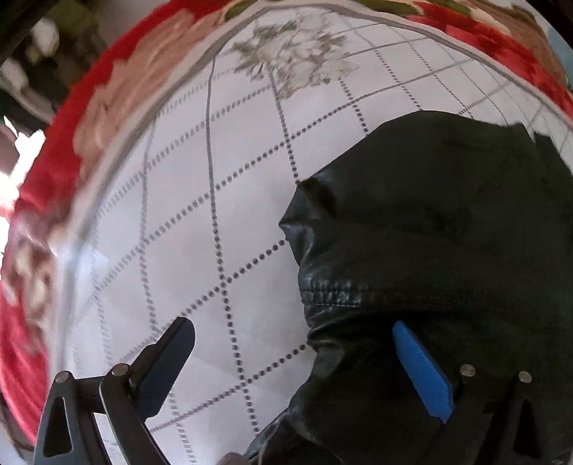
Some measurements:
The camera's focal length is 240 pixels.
> Between pixel x=268, y=275 and pixel x=285, y=53, how much farther out is the latter? Tell me briefly.
About 6 cm.
> What's the camera's distance to pixel x=327, y=44? Tell me briefly.
Estimated at 19 cm.
> If you stretched a string from pixel x=368, y=89 straight to pixel x=268, y=275, how long would it be? Tell me briefly.
Approximately 17 cm.
> Could you estimate how much farther pixel x=269, y=49 is from the camera than pixel x=368, y=89? Tell me briefly.
Pixel x=269, y=49 is farther by 3 cm.
> Pixel x=299, y=328 and pixel x=262, y=215: which one is nearer to the camera? Tell me briefly.
Going with pixel x=299, y=328.
